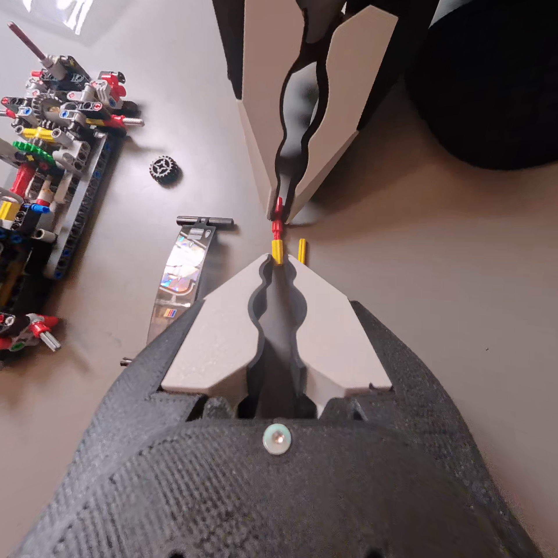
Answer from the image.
How much distance separates the camera from the point at (59, 263)? Round it. 16 cm
How much distance separates the camera from the point at (438, 80)? Round it. 16 cm
How much distance separates the camera from the point at (149, 120)? Round it. 20 cm
How much distance separates the camera from the point at (16, 224)? Round it. 15 cm
How much distance separates the camera from the point at (547, 402)? Round it. 12 cm
How much distance separates the camera from the point at (457, 38)? Round it. 16 cm
the depth at the point at (96, 157)? Round it. 18 cm
How distant is the point at (59, 263) from the point at (96, 157)? Round it. 8 cm
